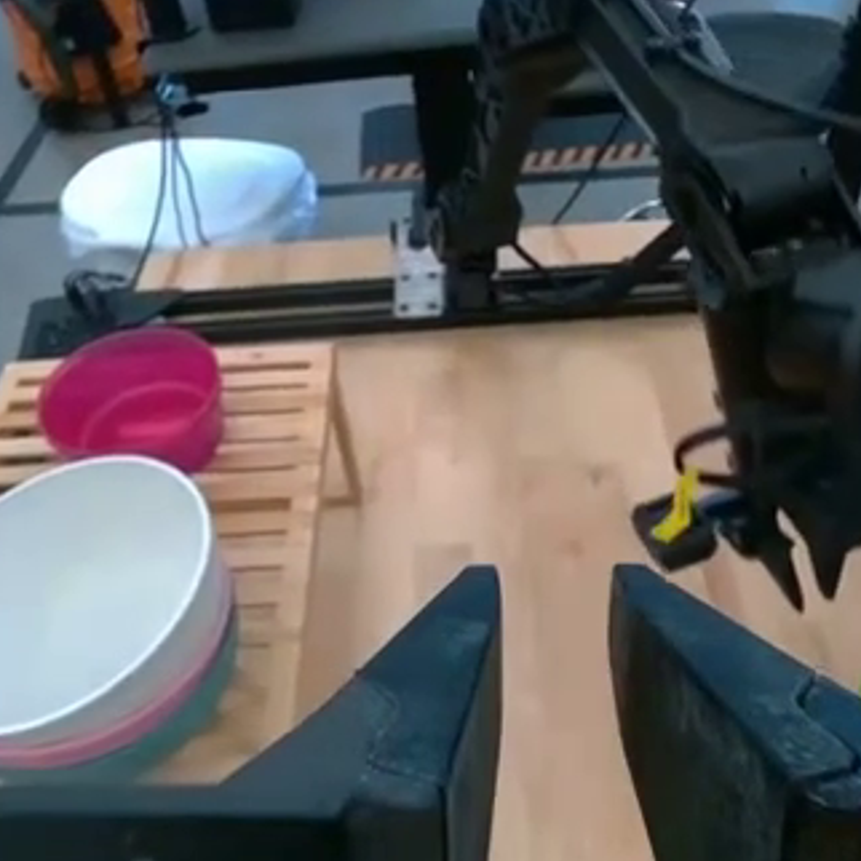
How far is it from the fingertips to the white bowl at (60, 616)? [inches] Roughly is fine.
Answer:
It's 16 in.
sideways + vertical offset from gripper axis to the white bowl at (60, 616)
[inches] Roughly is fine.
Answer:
You'd move 9 in to the left and 7 in down.
